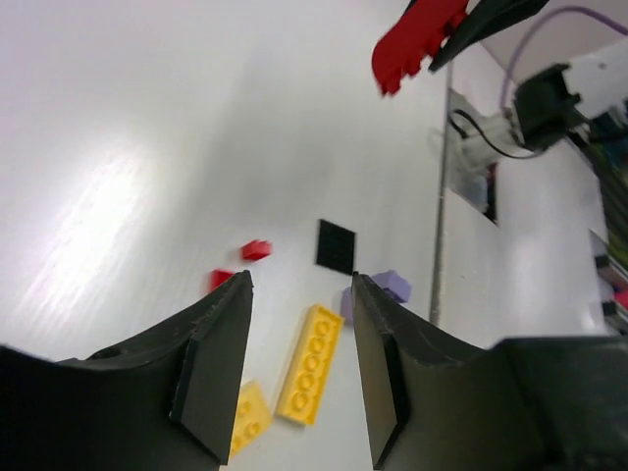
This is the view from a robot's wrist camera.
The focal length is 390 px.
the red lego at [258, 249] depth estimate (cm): 31
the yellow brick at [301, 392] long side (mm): 94
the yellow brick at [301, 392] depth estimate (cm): 31
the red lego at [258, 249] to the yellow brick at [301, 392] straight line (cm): 12
